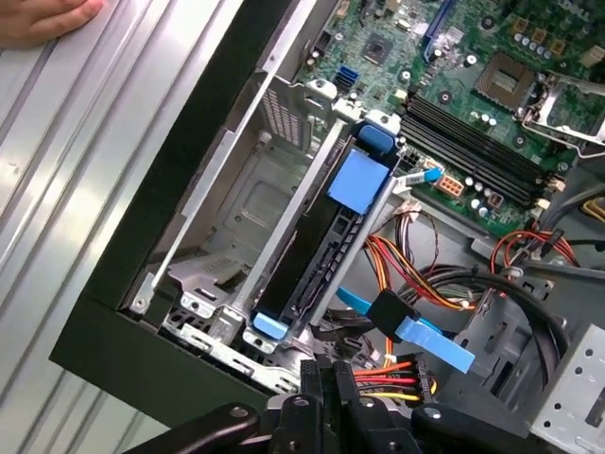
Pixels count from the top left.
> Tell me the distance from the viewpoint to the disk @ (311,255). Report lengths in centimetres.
About 18.8 centimetres.
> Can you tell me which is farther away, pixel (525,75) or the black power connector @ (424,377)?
Pixel (525,75).
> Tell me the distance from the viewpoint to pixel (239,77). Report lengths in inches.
About 6.6 inches.
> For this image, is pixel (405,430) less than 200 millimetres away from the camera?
Yes.
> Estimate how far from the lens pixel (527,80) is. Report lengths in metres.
About 0.320 metres.
